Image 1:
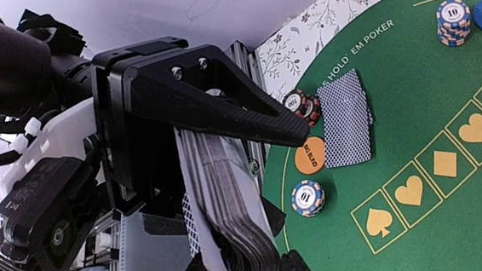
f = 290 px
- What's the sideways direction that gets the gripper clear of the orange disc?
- Left.
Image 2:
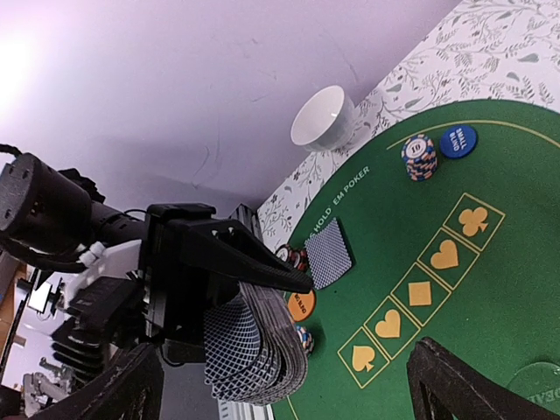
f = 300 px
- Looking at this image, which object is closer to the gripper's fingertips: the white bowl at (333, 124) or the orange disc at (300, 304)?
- The orange disc.
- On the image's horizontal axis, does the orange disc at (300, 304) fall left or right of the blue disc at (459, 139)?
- Left.
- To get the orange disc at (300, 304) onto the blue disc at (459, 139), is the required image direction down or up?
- Up.
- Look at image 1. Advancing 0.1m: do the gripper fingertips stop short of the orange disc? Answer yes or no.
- Yes.
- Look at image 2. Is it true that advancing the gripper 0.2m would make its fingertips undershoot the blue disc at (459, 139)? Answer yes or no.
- Yes.
